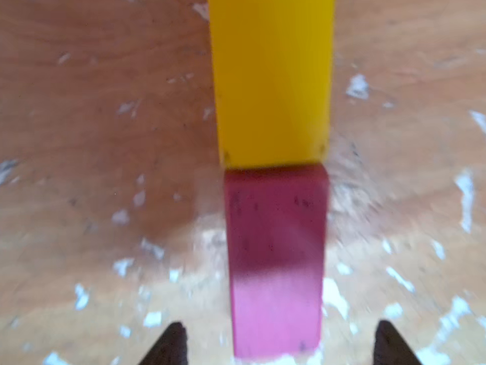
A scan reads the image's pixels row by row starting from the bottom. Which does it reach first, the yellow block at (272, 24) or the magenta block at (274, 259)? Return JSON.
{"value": "the magenta block"}
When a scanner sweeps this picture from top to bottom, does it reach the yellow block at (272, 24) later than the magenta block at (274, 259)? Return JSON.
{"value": "no"}
